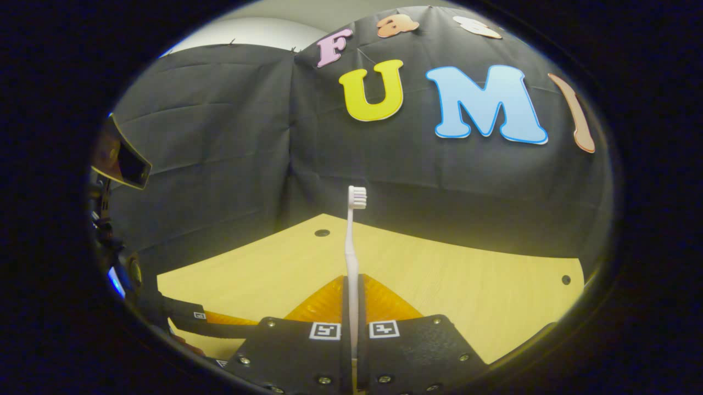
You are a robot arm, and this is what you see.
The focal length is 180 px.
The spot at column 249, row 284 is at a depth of 31.1 centimeters.
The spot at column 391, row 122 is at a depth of 53.6 centimeters.
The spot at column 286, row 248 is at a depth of 47.4 centimeters.
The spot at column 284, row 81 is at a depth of 74.0 centimeters.
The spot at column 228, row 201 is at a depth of 72.4 centimeters.
